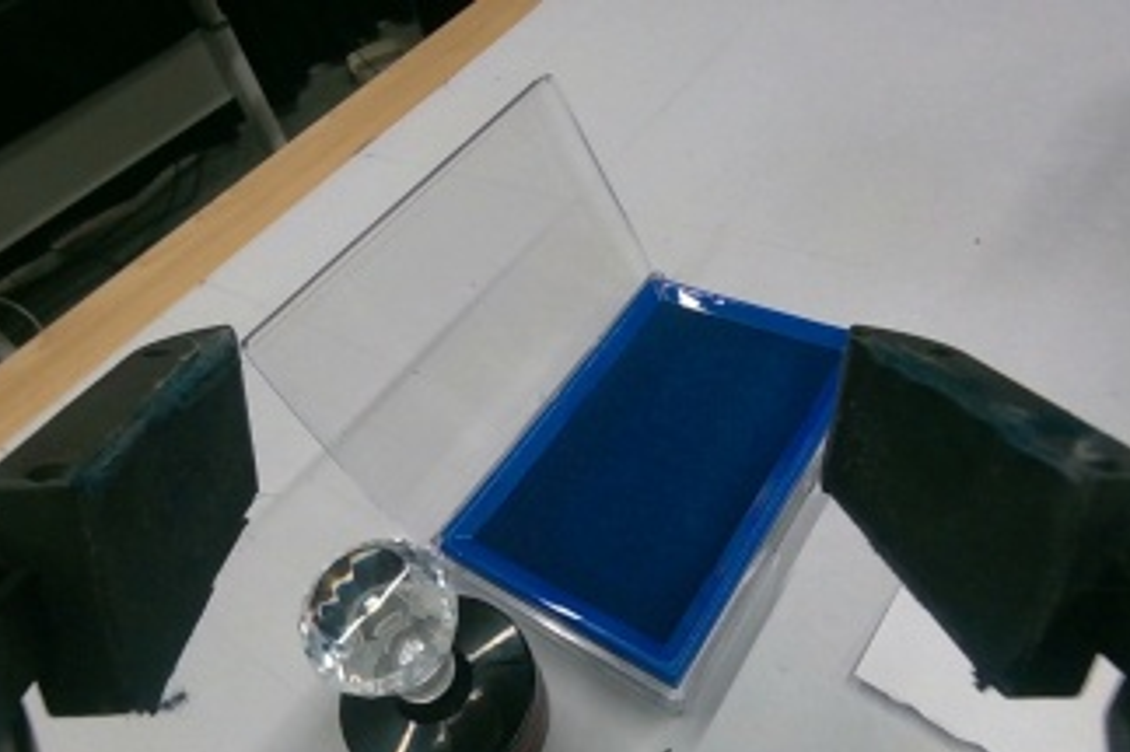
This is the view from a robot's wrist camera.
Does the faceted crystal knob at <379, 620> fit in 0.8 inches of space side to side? no
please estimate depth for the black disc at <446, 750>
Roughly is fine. ~0.18 meters
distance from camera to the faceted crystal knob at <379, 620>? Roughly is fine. ~0.16 meters
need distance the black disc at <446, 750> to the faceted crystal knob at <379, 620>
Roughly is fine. ~0.05 meters
